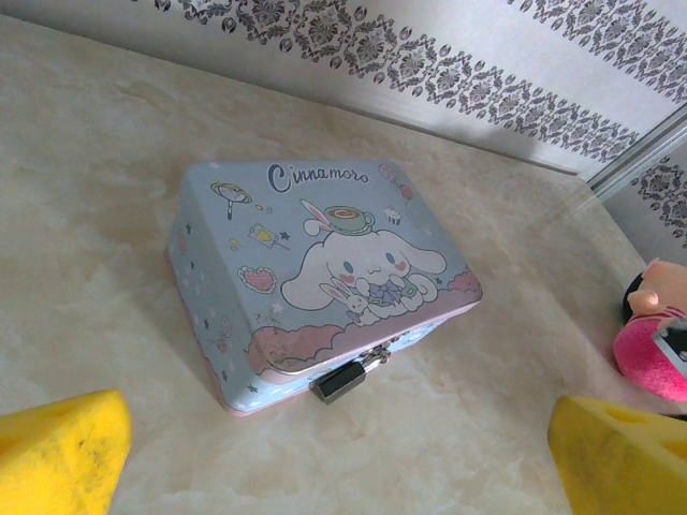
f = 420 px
How far must the end effector move forward until its tips are level with the tin at (323, 267)?
1) 28.3 centimeters
2) 13.8 centimeters
Answer: 2
